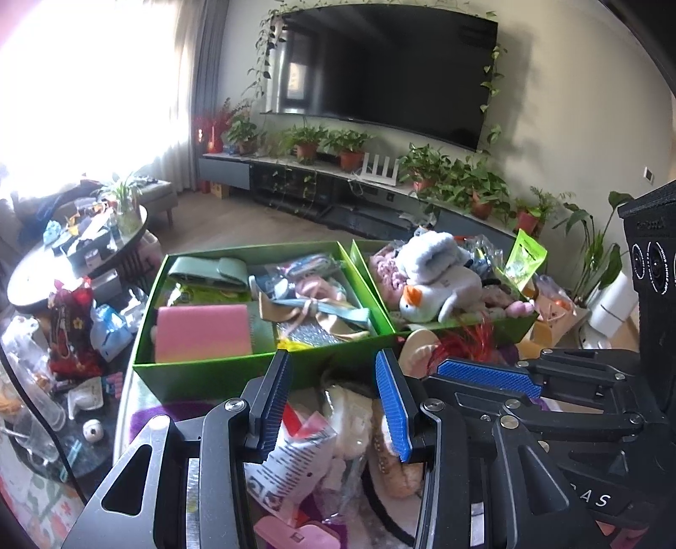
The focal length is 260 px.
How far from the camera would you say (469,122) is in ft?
3.712

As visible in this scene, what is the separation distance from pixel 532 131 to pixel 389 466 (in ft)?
5.771

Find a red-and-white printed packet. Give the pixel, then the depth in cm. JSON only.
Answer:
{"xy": [296, 460], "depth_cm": 16.6}

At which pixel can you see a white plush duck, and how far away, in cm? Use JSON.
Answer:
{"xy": [440, 292], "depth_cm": 30.9}

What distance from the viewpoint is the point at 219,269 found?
1.034 feet

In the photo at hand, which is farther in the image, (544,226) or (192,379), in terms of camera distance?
(544,226)

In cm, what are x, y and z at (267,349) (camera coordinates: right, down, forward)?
(-7.3, 6.4, 26.6)

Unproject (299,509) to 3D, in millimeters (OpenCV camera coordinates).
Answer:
(-30, 184, 159)

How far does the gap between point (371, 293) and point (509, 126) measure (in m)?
1.575

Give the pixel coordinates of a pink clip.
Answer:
(296, 536)

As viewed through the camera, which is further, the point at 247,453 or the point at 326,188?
the point at 326,188

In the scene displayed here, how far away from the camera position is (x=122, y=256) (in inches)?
25.66

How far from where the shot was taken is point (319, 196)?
1.665 m

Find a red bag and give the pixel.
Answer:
(68, 321)

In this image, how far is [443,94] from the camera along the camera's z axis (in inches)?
43.35

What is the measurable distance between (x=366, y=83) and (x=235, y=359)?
1750 mm

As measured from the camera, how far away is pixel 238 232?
163.3cm

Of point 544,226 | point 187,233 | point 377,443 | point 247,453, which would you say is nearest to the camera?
point 247,453

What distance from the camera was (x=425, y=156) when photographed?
1.256 meters

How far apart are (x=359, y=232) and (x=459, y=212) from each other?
60.1 centimetres

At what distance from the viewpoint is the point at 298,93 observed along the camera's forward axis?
4.940 ft
